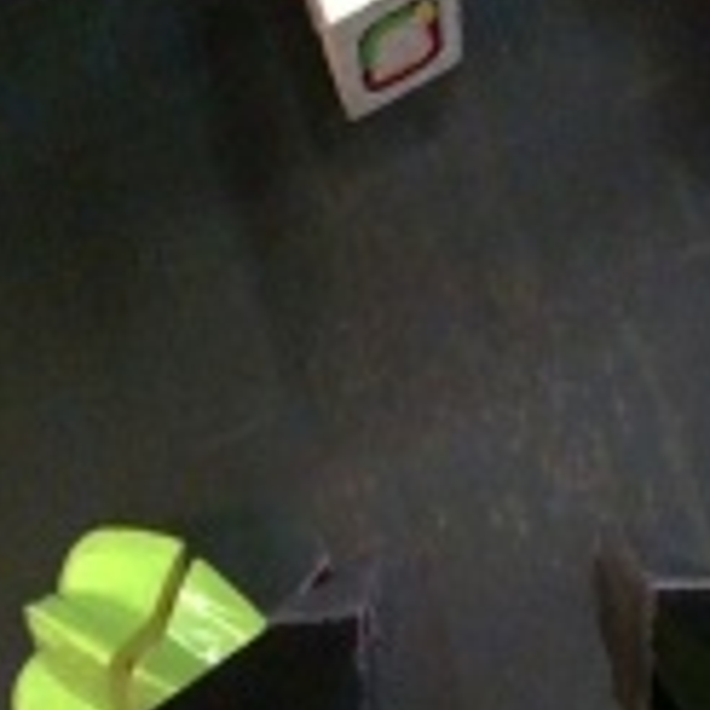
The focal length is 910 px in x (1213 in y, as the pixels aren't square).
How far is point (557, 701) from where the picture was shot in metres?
0.19

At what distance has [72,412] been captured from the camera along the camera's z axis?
0.748 feet

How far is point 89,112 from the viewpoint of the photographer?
0.25 m

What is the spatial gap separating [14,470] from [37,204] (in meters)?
0.05

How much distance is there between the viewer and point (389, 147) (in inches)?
9.08

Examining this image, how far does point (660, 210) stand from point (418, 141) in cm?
6.1

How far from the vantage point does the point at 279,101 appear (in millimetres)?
239

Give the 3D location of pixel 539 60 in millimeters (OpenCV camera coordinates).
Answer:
(47, -55, 230)

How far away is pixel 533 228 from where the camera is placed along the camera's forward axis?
0.22 meters

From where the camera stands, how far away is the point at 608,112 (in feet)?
0.73

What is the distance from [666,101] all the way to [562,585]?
9.4 cm

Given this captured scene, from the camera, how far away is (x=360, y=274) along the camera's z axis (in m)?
0.22

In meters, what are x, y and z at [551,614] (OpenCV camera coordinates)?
(0.044, 0.044, 0.197)

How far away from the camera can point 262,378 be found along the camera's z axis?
222 millimetres

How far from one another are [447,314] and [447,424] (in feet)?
0.07

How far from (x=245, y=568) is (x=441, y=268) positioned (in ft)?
0.23

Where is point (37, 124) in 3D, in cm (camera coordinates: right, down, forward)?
(-8.1, -4.4, 24.9)

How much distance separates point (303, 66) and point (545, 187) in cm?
6.7
